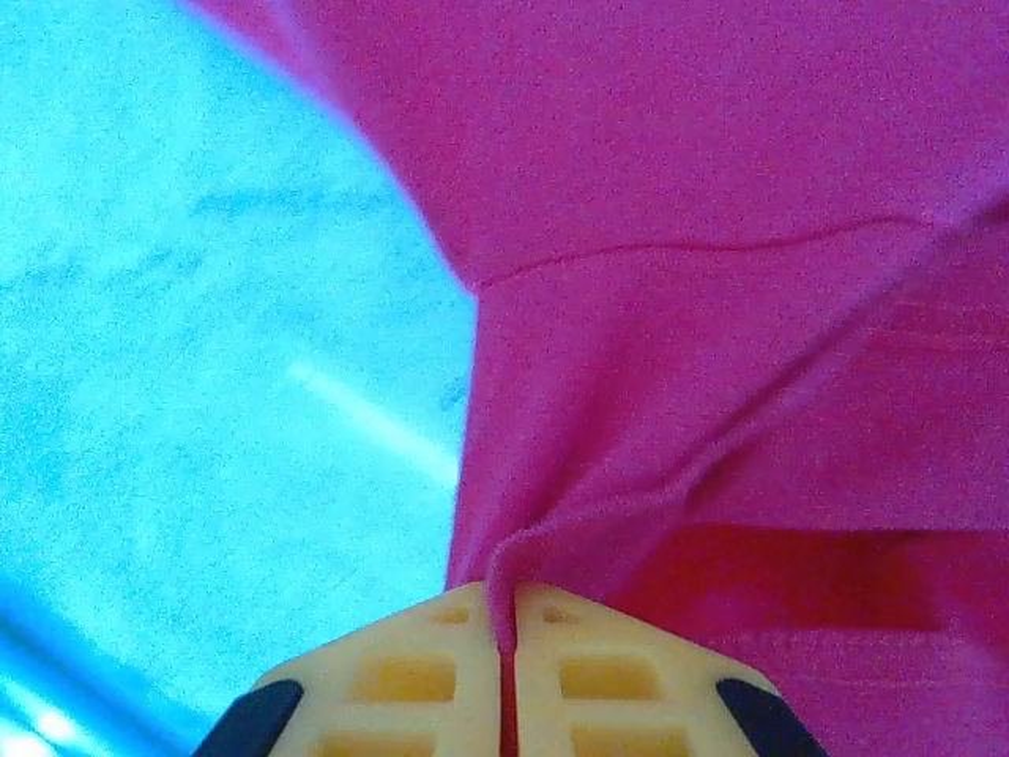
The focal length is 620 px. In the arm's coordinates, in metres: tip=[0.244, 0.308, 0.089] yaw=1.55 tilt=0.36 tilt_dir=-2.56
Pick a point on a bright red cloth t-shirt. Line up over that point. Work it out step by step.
Bright red cloth t-shirt: pixel (719, 220)
Where the gripper would land: (553, 496)
Gap right in the image ≈ 0.037 m
Gap up in the image ≈ 0.063 m
Image right, in the arm's axes = (cos(yaw), sin(yaw)) = (cos(1.55), sin(1.55)) = (0.021, 1.000)
Image up, in the arm's axes = (-sin(yaw), cos(yaw)) = (-1.000, 0.021)
Move = gap right × image right + gap up × image up = 0.037 × (0.021, 1.000) + 0.063 × (-1.000, 0.021) = (-0.062, 0.038) m
New position = tip + move = (0.244, 0.308) + (-0.062, 0.038) = (0.182, 0.346) m
Distance to move = √((-0.062)² + 0.038²) = 0.073 m
Already lined up (within 0.02 m)? 0.073 ≥ 0.02, so no
